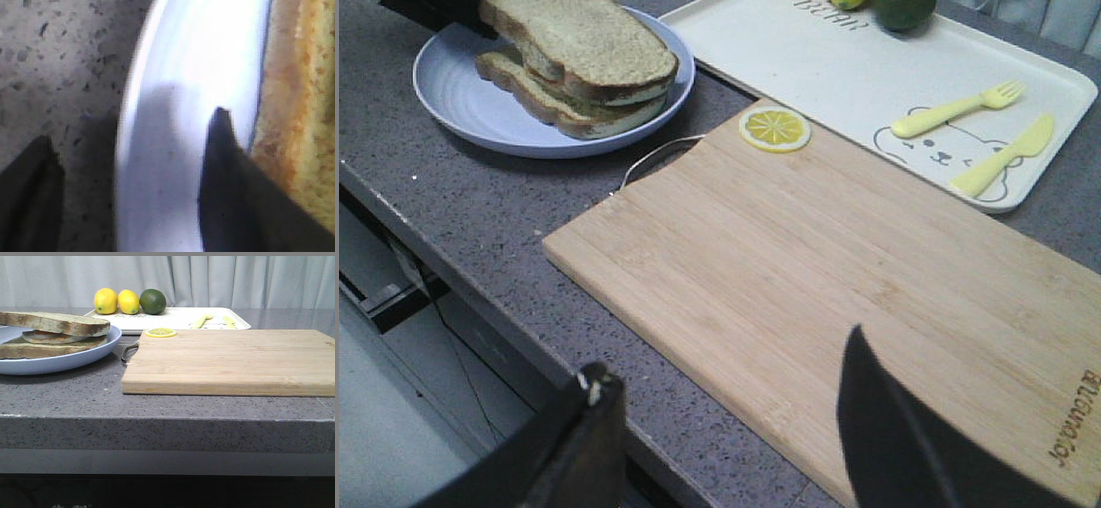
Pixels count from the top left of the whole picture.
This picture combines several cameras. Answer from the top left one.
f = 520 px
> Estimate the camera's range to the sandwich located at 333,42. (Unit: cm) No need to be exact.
15 centimetres.
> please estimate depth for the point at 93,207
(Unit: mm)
145 millimetres.
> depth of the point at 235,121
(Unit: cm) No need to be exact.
16 centimetres.
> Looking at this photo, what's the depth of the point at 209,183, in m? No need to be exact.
0.12 metres.
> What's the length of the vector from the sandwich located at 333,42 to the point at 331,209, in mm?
46 millimetres.
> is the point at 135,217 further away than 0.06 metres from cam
Yes.
